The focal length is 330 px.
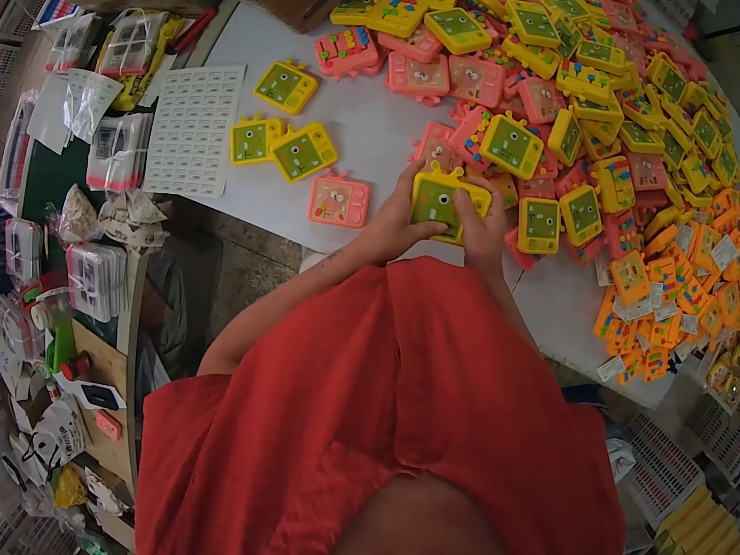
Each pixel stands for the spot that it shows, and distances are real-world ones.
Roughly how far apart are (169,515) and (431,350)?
226 mm

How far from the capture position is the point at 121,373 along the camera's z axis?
2.291 ft

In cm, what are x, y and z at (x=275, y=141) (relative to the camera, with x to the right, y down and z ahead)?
(-16.0, -24.0, 52.1)

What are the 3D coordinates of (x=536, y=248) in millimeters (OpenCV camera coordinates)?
(314, -59, 561)

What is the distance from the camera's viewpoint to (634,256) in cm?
54.3

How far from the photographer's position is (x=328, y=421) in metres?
0.192

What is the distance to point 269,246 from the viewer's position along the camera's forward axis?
1.346 metres

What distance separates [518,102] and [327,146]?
0.362 meters

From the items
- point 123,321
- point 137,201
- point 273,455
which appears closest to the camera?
point 273,455

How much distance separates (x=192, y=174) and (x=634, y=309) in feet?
3.305

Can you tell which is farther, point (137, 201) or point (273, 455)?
point (137, 201)

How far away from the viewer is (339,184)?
1.880 feet

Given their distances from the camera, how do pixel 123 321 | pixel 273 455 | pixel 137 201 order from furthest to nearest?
pixel 123 321
pixel 137 201
pixel 273 455

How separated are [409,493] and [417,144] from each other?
0.543m

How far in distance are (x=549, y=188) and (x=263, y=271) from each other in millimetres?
1160

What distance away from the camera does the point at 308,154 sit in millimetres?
548

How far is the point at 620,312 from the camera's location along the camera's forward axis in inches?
22.39

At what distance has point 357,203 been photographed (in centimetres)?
58.0

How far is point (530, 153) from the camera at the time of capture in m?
0.488

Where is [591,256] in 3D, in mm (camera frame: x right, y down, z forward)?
(477, -55, 588)

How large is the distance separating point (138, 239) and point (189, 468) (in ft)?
2.116
